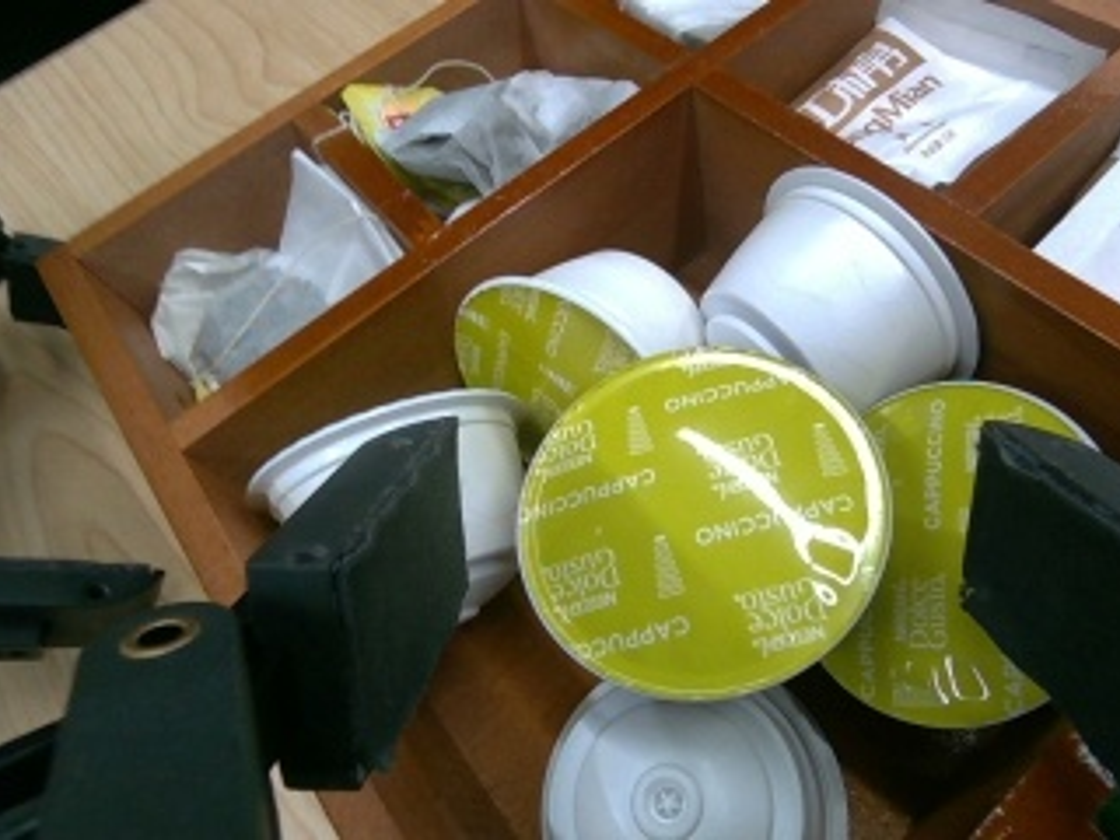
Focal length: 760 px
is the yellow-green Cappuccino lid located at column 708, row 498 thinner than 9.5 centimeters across yes
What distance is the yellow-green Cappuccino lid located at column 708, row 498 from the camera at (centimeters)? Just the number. 10.6
